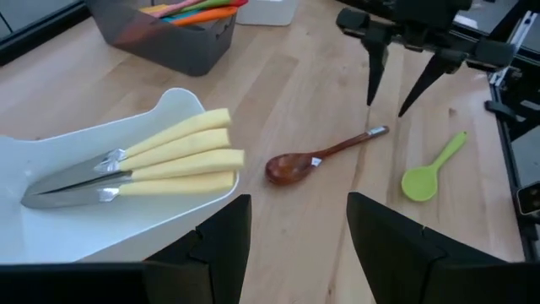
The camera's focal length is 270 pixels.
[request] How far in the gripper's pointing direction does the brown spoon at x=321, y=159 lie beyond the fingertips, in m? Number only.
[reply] 0.235
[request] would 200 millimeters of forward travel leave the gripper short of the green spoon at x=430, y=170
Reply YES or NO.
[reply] YES.
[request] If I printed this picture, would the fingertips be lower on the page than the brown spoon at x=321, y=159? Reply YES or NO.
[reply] YES.
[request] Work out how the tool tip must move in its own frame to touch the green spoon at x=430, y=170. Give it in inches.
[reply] right by 8.1, down by 3.6 and forward by 9.7
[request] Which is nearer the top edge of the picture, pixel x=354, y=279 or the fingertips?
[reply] The fingertips.
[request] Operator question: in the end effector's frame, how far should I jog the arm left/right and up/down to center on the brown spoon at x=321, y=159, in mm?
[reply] right by 52 and down by 71
